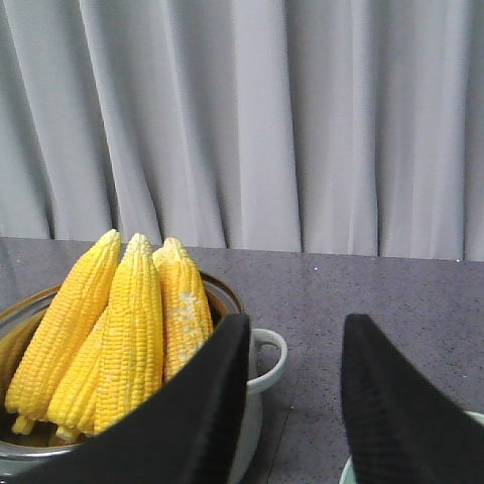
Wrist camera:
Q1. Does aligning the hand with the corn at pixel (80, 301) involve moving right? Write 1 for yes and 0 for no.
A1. 0

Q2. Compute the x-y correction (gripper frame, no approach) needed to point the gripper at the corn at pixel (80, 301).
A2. left by 19.6 centimetres and down by 15.7 centimetres

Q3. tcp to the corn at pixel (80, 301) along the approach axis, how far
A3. 30.5 centimetres

